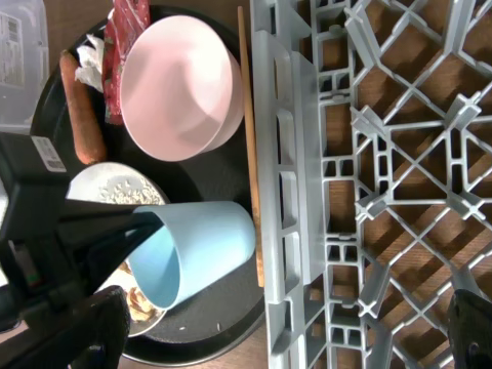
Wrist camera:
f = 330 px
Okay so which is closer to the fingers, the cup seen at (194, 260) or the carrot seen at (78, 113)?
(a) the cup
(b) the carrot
a
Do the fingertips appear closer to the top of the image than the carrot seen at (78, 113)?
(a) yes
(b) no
b
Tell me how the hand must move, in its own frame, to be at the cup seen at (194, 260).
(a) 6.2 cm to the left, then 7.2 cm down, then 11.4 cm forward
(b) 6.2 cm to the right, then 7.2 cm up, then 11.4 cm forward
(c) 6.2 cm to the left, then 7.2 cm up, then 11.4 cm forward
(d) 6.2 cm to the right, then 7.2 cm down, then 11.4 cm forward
a
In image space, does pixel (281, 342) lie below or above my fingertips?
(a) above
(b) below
b
